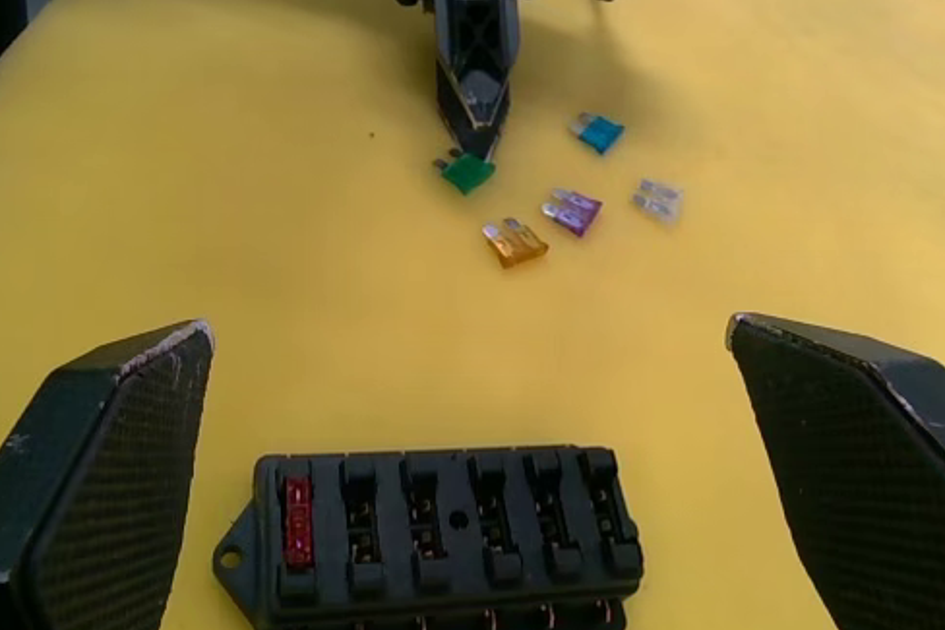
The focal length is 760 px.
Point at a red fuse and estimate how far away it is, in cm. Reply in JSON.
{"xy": [299, 541], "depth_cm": 16.5}
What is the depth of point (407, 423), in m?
0.217
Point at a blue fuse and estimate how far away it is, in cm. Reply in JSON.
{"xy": [595, 132], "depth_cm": 30.6}
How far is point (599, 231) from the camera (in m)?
0.278
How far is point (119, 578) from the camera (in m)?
0.071
